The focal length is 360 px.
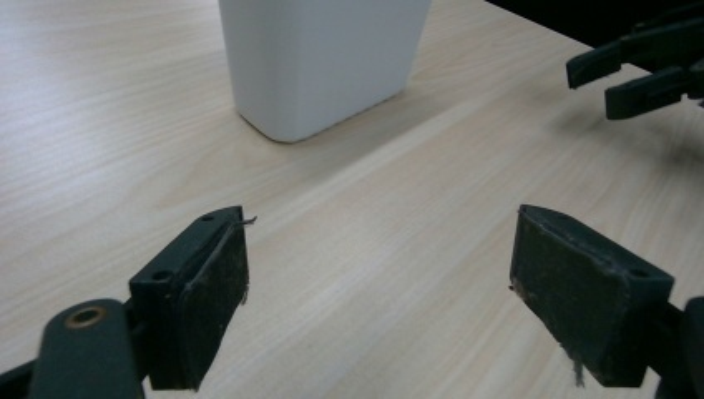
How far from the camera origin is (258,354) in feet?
0.50

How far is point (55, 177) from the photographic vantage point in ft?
0.66

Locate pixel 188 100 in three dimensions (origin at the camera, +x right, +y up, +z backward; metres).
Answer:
(-0.121, 0.073, -0.266)

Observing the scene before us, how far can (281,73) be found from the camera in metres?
0.20

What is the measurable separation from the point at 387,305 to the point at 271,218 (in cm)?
8.0

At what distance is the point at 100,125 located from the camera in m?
0.23

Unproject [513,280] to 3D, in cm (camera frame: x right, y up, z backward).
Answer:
(4.3, -2.1, -9.6)

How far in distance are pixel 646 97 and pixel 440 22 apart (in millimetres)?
273

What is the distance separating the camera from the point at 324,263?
0.620 feet

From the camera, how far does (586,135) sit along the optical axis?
0.31 metres

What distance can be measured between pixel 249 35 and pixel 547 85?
12.19 inches

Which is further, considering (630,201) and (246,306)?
(630,201)

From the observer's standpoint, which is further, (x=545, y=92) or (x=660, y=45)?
(x=545, y=92)

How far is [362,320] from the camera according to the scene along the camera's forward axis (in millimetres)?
171

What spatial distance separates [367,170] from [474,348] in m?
0.12

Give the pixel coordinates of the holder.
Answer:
(324, 57)

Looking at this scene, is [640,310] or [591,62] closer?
[640,310]

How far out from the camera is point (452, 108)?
0.31m
